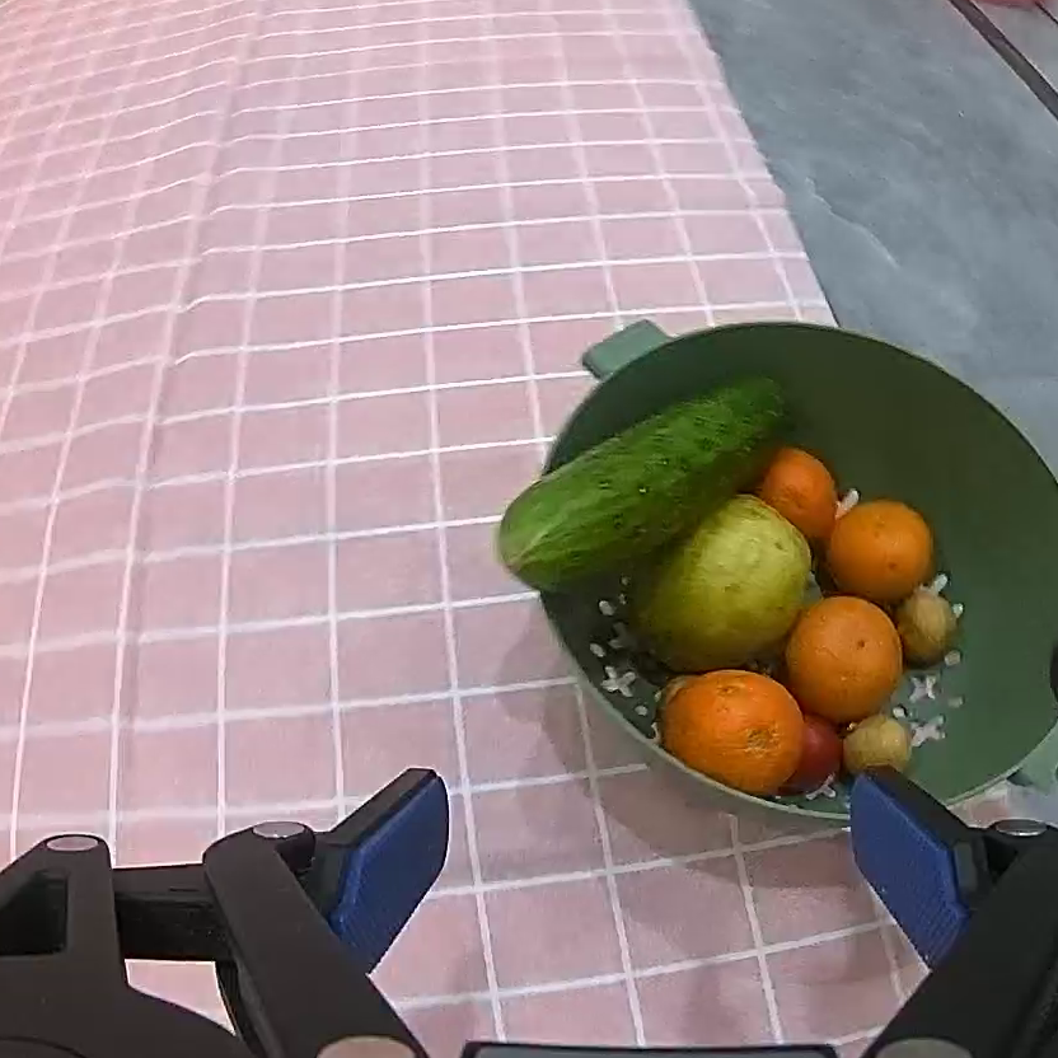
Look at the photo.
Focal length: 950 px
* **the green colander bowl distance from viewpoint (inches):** 14
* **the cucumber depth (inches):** 12
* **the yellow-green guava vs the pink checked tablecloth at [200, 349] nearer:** yellow-green guava
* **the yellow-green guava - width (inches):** 3
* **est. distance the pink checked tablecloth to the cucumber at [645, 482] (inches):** 11
